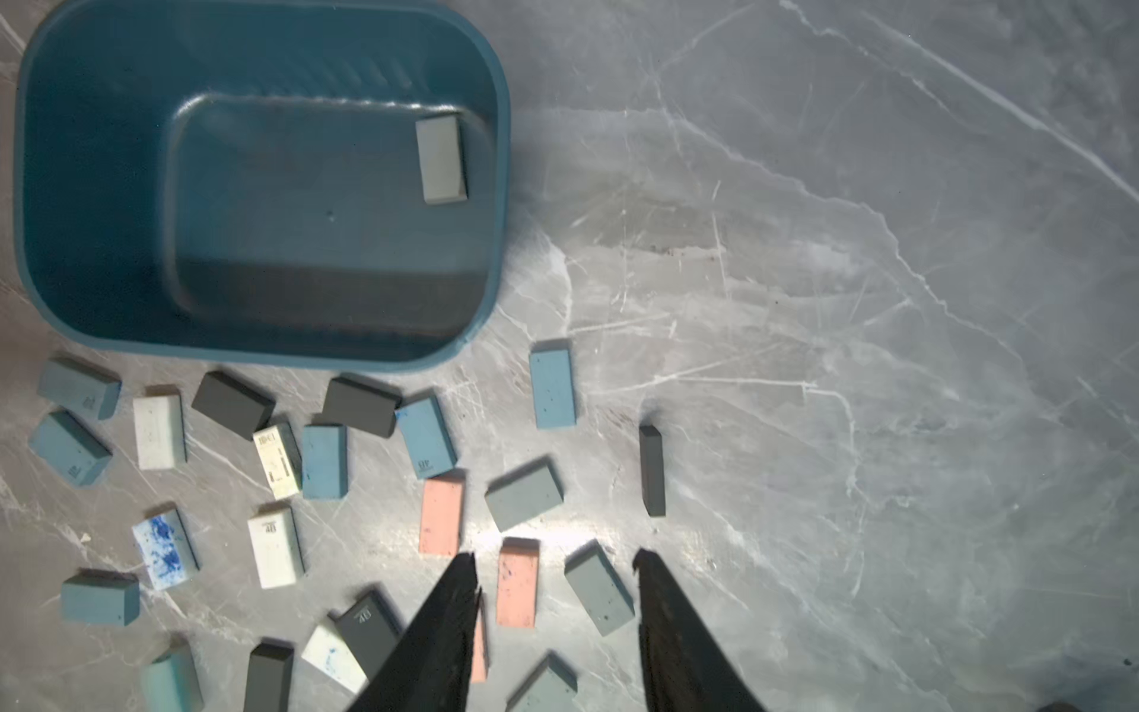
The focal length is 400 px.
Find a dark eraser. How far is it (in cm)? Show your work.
Position in the image: (227, 401)
Edges: (199, 386), (266, 423)
Span in the image = √((266 - 199)² + (423 - 386)²) = 77 px
Actual span ≈ 4.8 cm
Distance from the camera = focal length × actual span / span in the image = 400 × 4.8 / 77 = 24.9 cm
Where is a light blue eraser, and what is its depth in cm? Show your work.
Position in the image: (322, 438)
Edges: (324, 425), (324, 498)
Span in the image = 498 - 425 = 73 px
Actual span ≈ 4.4 cm
Distance from the camera = focal length × actual span / span in the image = 400 × 4.4 / 73 = 24.1 cm
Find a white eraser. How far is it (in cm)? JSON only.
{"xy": [436, 132], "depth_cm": 23.9}
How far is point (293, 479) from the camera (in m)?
0.25
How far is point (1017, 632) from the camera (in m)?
0.25
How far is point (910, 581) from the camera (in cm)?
25.1
